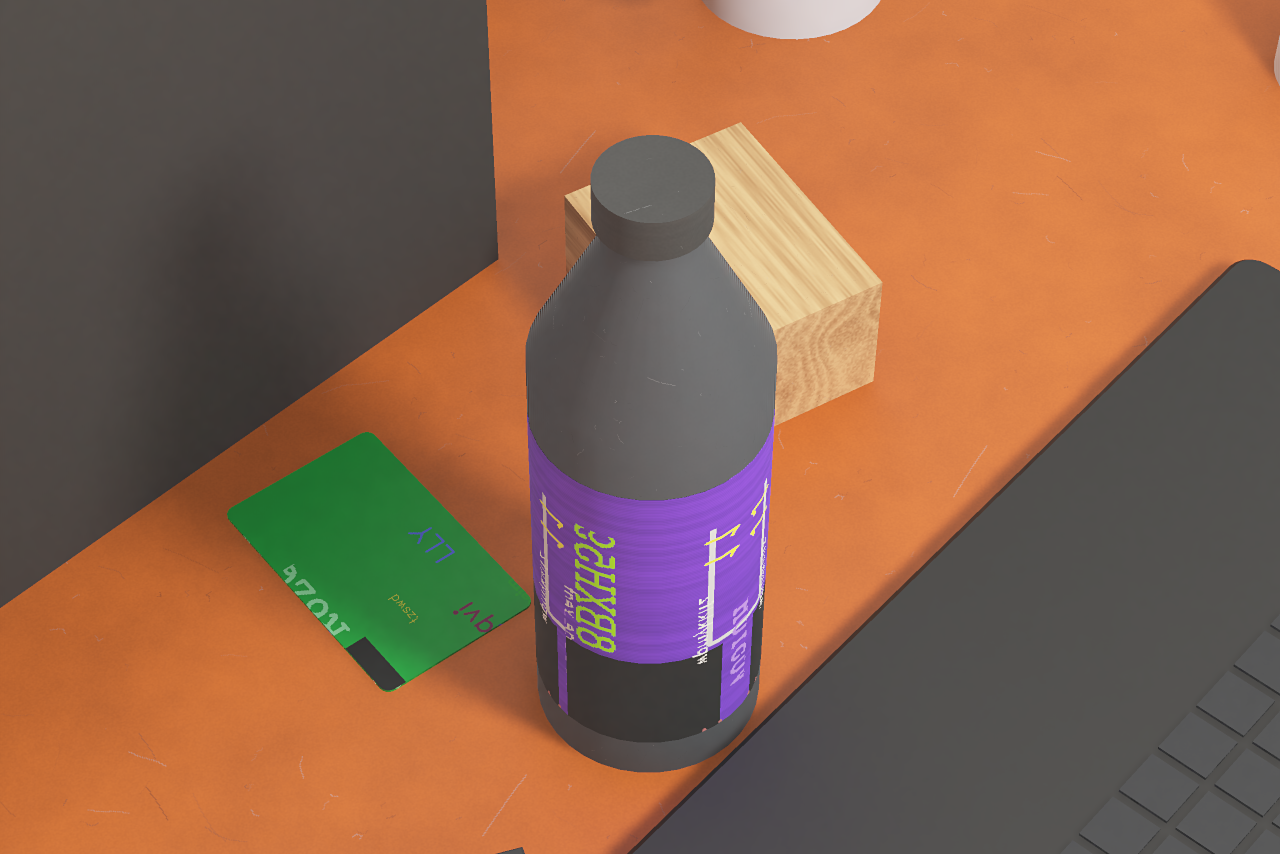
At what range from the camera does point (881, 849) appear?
32.84 inches

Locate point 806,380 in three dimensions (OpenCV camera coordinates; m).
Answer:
(0.051, -0.014, 0.941)

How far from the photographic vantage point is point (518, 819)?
2.803 ft

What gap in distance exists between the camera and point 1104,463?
0.92 m

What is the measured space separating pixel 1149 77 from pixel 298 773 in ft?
1.30

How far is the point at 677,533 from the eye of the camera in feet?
2.57

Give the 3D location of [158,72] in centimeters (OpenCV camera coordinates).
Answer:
(-13.0, -9.5, 81.9)

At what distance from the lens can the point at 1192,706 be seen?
0.87 metres

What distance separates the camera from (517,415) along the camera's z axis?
952 mm

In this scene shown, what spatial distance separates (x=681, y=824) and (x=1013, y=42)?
35.3cm

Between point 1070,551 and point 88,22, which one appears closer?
point 88,22

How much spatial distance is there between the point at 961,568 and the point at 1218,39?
26.7cm

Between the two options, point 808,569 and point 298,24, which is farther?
point 808,569

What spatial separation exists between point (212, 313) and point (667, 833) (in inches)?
8.12

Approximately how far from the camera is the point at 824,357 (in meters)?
0.94

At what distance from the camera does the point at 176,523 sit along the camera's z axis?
0.92 m

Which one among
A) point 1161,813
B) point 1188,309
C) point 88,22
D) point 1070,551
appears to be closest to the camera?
point 88,22
